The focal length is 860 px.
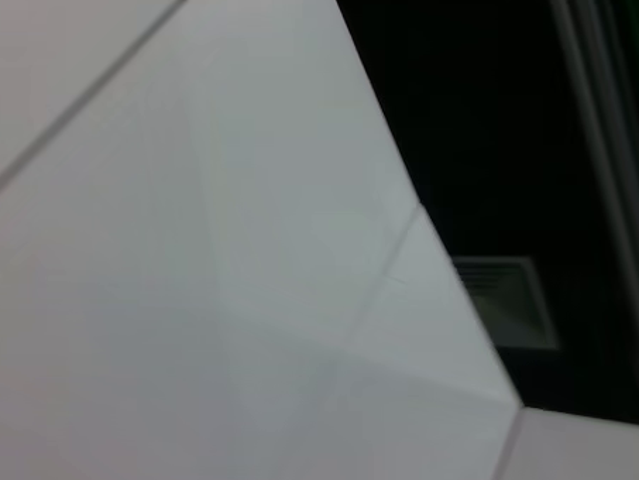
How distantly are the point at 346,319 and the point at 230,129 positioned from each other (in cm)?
24.9

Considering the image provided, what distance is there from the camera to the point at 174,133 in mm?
687

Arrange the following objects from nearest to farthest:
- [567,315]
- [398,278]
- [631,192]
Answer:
[398,278], [631,192], [567,315]

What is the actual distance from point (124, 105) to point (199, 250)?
0.136m

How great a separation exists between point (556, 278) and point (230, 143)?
7.367ft

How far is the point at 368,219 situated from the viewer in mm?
910

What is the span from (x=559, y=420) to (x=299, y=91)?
24.90 inches

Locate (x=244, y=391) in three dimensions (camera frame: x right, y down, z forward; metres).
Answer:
(-0.066, 0.135, 0.759)

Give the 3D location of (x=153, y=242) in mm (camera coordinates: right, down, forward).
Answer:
(-130, 2, 670)

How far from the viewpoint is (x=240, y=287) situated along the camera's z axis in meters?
0.750

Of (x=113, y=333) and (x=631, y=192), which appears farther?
(x=631, y=192)

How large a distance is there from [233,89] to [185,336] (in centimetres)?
21.5

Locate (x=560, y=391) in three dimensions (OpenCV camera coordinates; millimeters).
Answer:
(890, 561, 3190)

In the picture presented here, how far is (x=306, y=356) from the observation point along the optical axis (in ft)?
2.722

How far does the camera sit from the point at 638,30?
1697 mm

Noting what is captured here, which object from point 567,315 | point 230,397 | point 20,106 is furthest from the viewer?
point 567,315

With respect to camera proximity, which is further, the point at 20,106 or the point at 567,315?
the point at 567,315

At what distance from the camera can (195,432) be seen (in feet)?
2.357

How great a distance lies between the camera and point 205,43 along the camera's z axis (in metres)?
0.712

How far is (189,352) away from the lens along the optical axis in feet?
2.317

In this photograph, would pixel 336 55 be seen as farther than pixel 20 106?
Yes

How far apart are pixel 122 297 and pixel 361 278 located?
32.1cm

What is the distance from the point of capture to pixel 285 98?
2.605 feet
